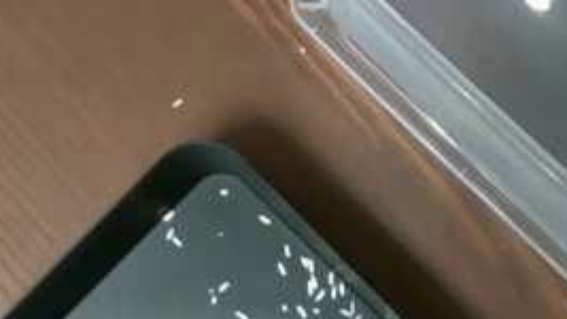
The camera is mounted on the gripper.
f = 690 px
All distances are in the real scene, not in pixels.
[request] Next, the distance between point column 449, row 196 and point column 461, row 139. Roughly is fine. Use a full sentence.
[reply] Point column 449, row 196 and point column 461, row 139 sit about 1 inch from each other.
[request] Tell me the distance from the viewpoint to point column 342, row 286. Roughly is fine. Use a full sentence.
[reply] From the look of it, point column 342, row 286 is 13 inches from the camera.
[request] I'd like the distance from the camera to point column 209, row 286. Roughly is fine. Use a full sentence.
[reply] From where the picture was taken, point column 209, row 286 is about 13 inches away.
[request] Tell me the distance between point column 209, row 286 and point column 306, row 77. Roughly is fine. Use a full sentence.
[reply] The vector from point column 209, row 286 to point column 306, row 77 has a length of 4 inches.
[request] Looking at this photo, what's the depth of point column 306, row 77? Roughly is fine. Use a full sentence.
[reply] Point column 306, row 77 has a depth from the camera of 13 inches.
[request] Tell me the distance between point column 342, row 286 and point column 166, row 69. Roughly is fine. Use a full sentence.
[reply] distance from point column 342, row 286 to point column 166, row 69 is roughly 5 inches
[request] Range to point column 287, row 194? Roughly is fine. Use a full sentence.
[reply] Along the camera's viewing axis, point column 287, row 194 is 13 inches out.
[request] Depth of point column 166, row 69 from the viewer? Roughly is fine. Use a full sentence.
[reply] Measured from the camera, point column 166, row 69 is 14 inches away.
